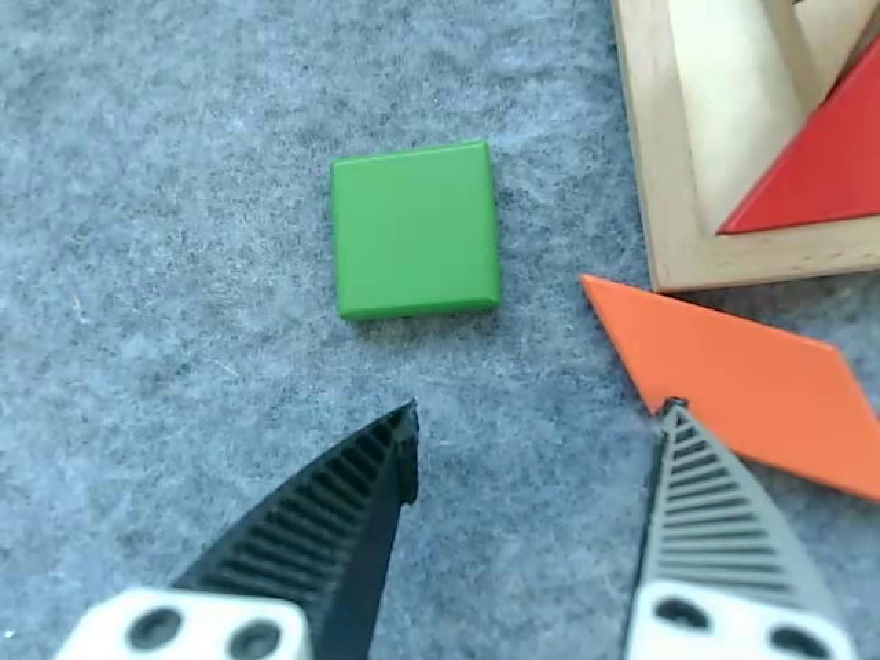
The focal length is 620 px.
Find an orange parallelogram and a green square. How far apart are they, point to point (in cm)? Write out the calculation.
Orange parallelogram: at (743, 384), depth ≈ 11.7 cm
Green square: at (414, 228), depth ≈ 12.9 cm
Gap across the image ≈ 7.0 cm
Depth gap = 12.9 − 11.7 = 1.2 cm
Total distance = √(gap across the image² + depth gap²) = √(7.0² + 1.2²) = 7.1 cm
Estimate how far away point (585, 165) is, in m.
0.14
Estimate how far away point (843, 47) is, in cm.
12.2
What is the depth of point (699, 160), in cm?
12.7
